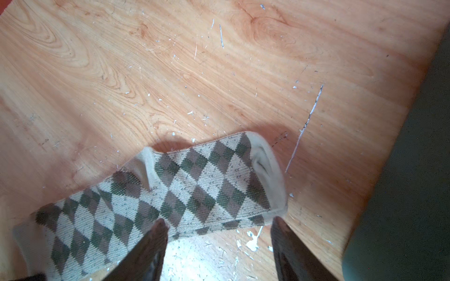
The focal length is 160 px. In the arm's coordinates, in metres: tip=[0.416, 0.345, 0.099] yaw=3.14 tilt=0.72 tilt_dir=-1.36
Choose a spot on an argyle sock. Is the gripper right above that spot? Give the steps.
Argyle sock: at (213, 186)
Spot straight below the gripper: (231, 205)
Error right in the picture ≈ -0.019 m
Error up in the picture ≈ 0.018 m
Picture right, in the arm's axes = (cos(yaw), sin(yaw)) = (cos(3.14), sin(3.14)) = (-1.000, 0.002)
Picture up, in the arm's axes = (-sin(yaw), cos(yaw)) = (-0.002, -1.000)
Move = error right × picture right + error up × picture up = -0.019 × (-1.000, 0.002) + 0.018 × (-0.002, -1.000) = (0.019, -0.018) m
Target = tip + move = (0.416, 0.345) + (0.019, -0.018) = (0.435, 0.327) m
Distance to move = √(0.019² + (-0.018)²) = 0.026 m
Lined up (within 0.02 m)? 0.026 ≥ 0.02, so no
